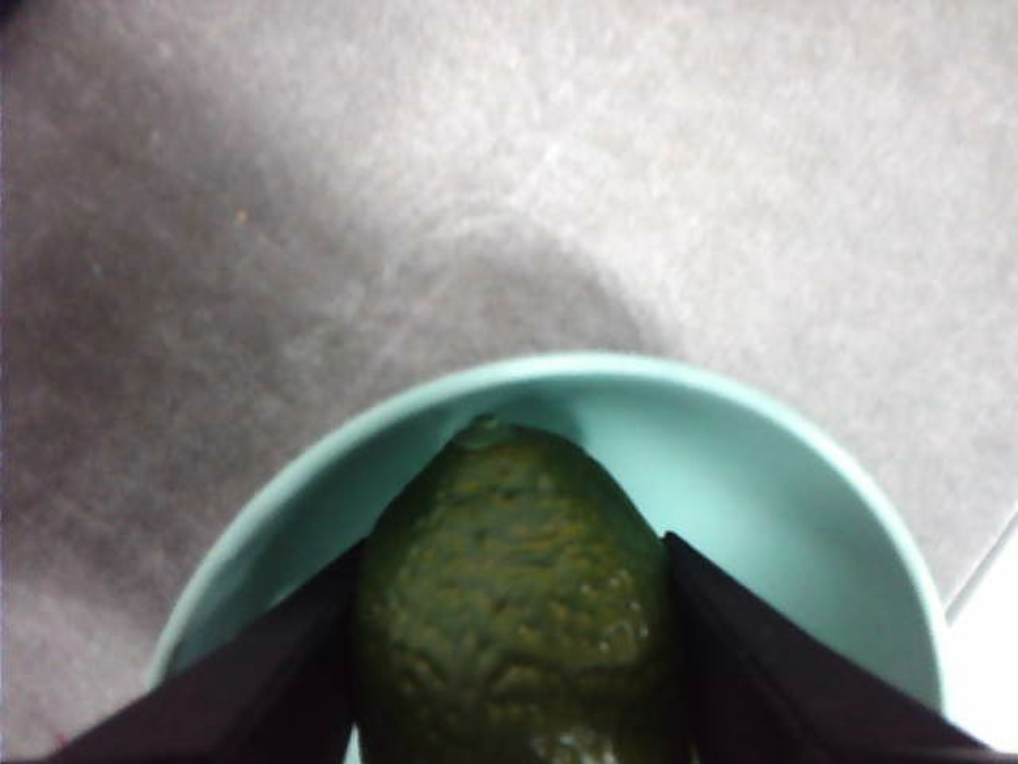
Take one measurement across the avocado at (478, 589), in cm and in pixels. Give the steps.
True size: about 4.0 cm
Endpoints: (358, 589), (667, 589)
Size in the image = 667 - 358 = 309 px
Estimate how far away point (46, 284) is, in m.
0.14
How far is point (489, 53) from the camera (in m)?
0.15
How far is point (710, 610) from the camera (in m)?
0.09
